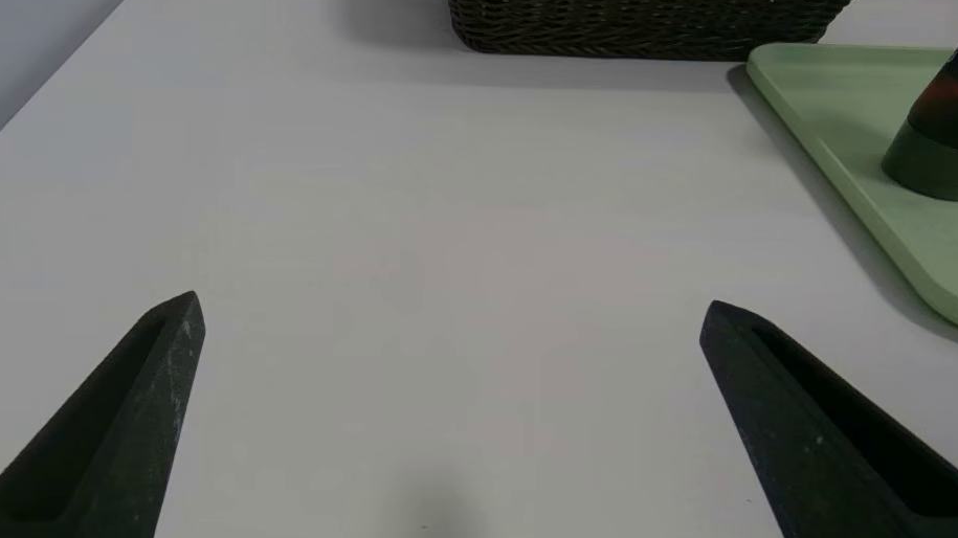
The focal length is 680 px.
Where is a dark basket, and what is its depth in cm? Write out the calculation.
Position in the image: (570, 4)
Edge pixels: (449, 7), (844, 7)
Apparent size = 844 - 449 = 395 px
Actual size ≈ 23.8 cm
Distance from the camera = focal length × actual size / apparent size = 680 × 23.8 / 395 = 41.0 cm
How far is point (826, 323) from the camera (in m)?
0.258
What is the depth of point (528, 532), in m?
0.193
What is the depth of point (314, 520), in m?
0.195
